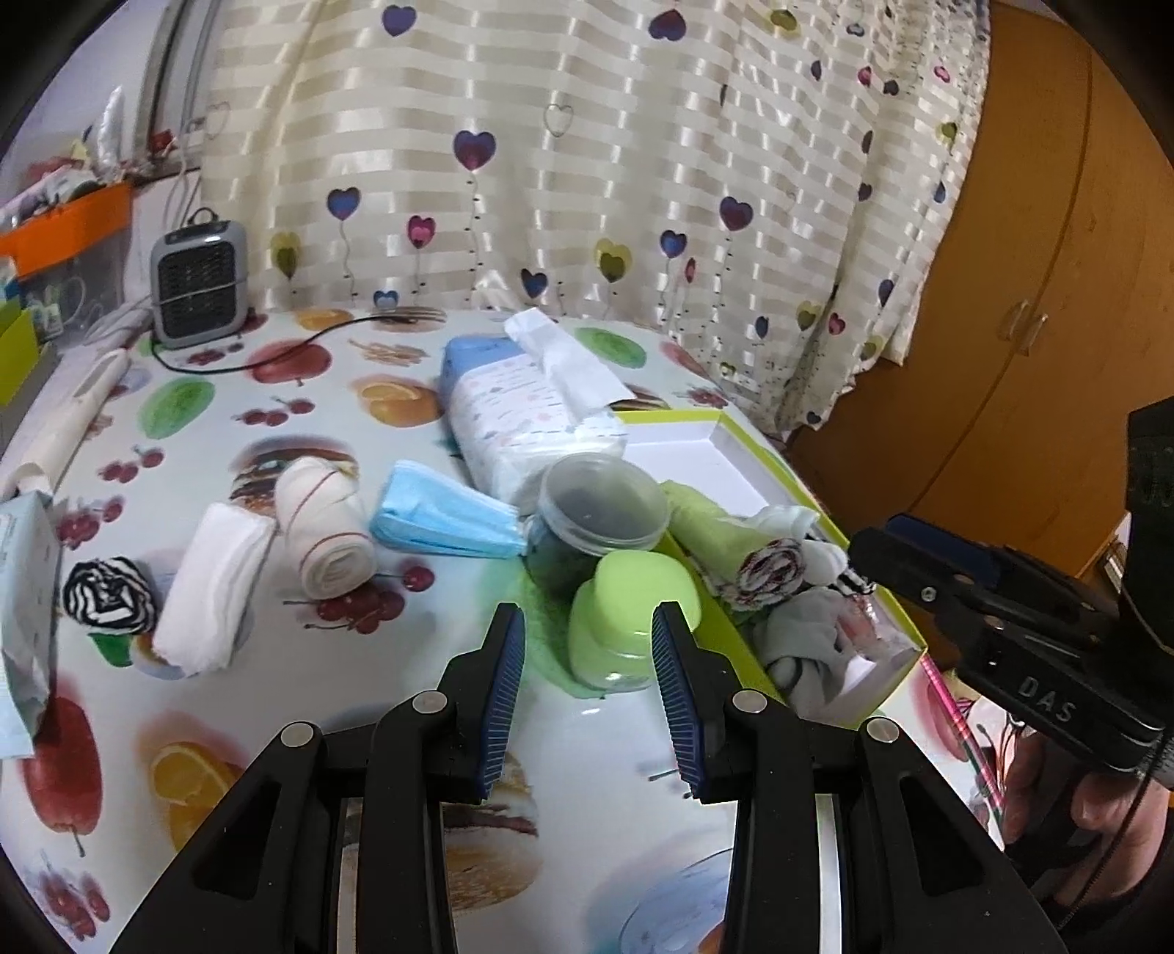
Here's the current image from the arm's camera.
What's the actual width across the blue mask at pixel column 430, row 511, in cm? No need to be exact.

Around 4 centimetres

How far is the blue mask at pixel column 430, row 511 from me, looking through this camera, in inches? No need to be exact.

Around 8 inches

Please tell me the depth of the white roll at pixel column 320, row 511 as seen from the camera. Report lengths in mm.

Around 194 millimetres

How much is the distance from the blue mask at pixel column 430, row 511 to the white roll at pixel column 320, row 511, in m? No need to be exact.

Around 0.06 metres

